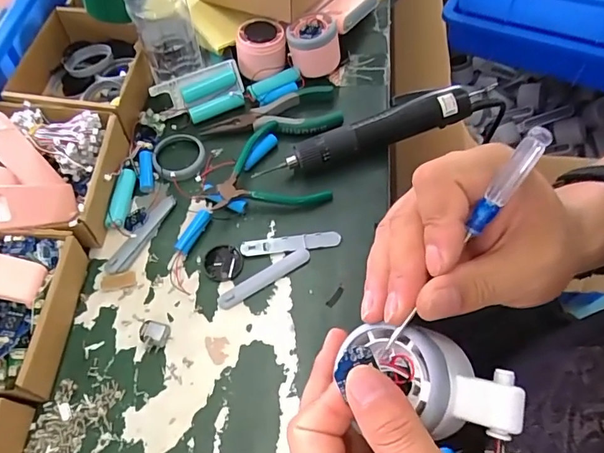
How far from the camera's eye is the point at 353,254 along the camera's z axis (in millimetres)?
436

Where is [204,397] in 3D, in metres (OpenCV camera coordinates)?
(-0.081, 0.141, 0.374)

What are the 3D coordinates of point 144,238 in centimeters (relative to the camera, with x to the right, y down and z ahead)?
(-15.7, 1.1, 44.7)

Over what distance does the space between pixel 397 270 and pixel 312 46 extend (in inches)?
14.80

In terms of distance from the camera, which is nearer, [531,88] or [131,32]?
[131,32]

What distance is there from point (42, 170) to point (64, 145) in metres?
0.033

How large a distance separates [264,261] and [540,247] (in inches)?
10.30

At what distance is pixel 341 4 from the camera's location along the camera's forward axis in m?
0.583

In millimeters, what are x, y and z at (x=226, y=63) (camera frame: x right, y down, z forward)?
(-89, -192, 536)

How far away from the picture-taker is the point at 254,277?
1.397 ft

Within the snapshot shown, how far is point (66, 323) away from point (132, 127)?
229mm

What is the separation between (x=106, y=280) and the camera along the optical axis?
424 mm

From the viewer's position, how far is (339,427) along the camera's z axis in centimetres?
21.6

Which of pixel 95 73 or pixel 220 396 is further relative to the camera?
pixel 95 73

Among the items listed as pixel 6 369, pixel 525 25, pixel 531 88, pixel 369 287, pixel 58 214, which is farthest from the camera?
pixel 531 88

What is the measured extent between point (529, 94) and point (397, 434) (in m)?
0.993

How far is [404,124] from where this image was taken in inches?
19.04

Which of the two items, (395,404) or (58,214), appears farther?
(58,214)

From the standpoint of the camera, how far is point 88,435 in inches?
14.15

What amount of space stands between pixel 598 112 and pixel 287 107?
2.405 ft

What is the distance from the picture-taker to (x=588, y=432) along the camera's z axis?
0.927 feet

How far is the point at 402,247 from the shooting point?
22.4 cm

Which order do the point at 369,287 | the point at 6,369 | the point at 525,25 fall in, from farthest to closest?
the point at 525,25 > the point at 6,369 > the point at 369,287
